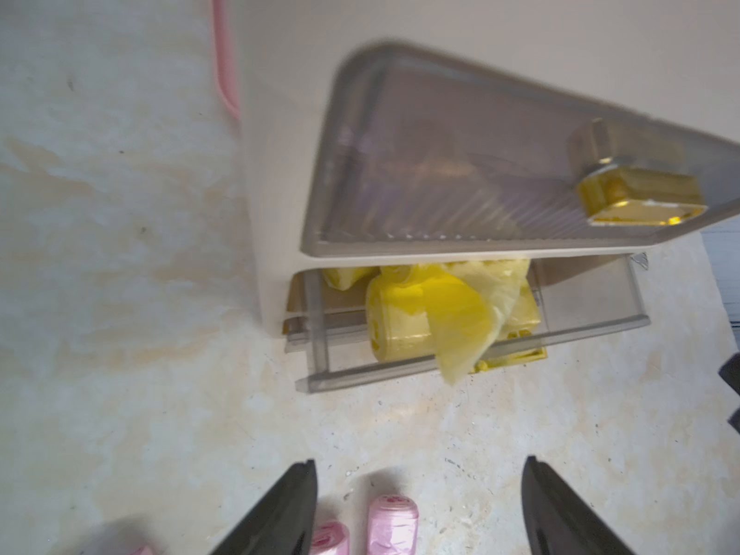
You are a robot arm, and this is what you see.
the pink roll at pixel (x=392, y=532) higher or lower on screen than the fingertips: lower
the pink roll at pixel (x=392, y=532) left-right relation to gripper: left
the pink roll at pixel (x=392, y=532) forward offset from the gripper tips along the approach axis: 6 cm
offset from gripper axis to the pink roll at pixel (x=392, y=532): left: 1 cm, down: 14 cm
